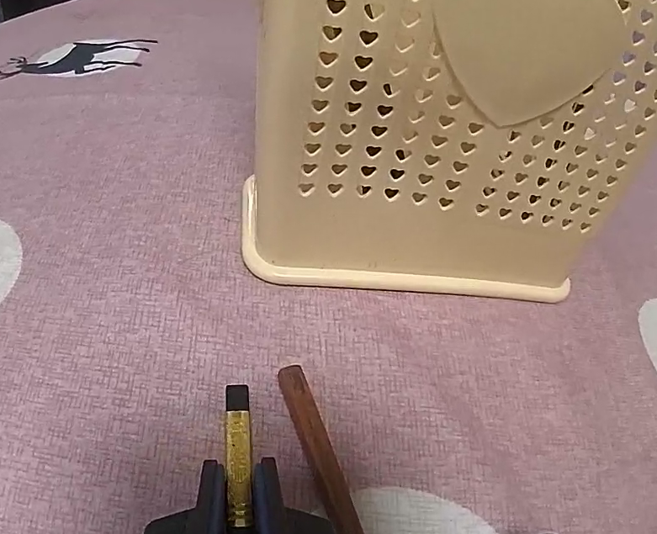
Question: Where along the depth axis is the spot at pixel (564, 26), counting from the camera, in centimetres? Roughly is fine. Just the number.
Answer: 11

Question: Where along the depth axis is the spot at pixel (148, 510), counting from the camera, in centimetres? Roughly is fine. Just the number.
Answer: 11

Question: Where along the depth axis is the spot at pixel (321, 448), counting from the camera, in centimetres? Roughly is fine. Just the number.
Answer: 13

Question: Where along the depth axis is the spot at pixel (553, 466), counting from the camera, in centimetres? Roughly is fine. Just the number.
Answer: 14

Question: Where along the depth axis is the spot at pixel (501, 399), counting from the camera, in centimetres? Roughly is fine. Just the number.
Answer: 16

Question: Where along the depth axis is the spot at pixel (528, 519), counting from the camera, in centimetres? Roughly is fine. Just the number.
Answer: 13

